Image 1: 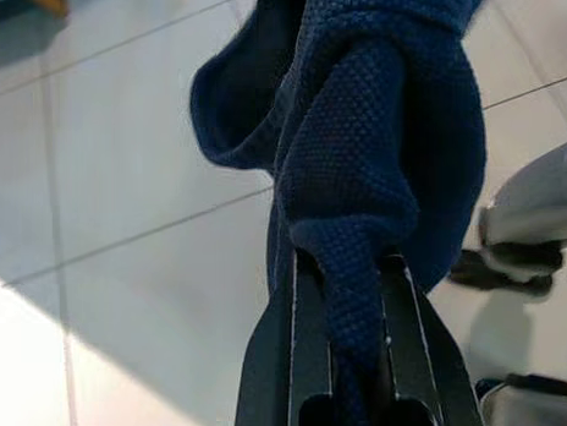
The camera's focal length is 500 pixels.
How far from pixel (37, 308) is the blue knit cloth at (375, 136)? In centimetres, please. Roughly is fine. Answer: 108 centimetres
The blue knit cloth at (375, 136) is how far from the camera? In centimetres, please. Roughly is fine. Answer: 8 centimetres
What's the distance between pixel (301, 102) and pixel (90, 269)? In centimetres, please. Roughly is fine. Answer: 102 centimetres
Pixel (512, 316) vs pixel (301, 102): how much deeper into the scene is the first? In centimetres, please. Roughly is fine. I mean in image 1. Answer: 74 centimetres
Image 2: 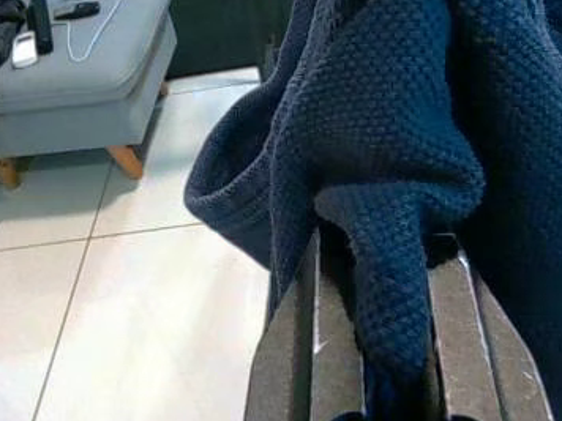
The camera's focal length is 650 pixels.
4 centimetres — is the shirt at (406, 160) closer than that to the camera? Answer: Nope
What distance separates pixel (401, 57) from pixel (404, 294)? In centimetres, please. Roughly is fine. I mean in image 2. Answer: 3 centimetres
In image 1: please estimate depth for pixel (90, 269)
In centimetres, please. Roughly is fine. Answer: 102 centimetres
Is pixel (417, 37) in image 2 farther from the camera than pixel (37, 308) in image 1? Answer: Nope
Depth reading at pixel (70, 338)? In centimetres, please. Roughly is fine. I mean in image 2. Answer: 122 centimetres
